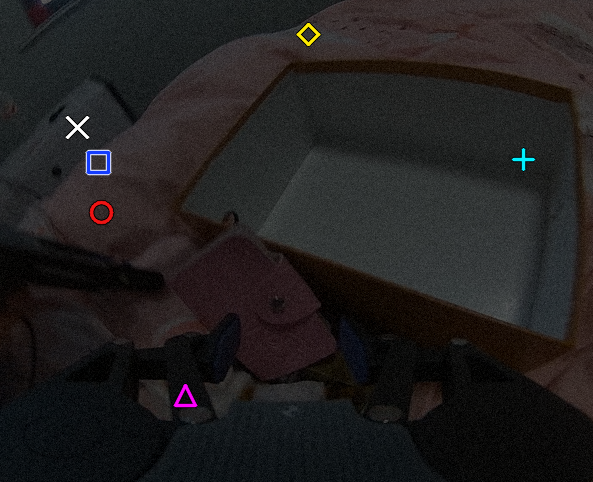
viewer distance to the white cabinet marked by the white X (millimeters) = 627
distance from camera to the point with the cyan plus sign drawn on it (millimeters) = 272
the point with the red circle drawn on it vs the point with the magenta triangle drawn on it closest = point with the magenta triangle drawn on it
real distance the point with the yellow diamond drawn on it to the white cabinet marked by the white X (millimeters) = 581
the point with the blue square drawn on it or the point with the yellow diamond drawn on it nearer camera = point with the blue square drawn on it
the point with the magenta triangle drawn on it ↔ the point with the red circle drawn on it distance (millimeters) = 298
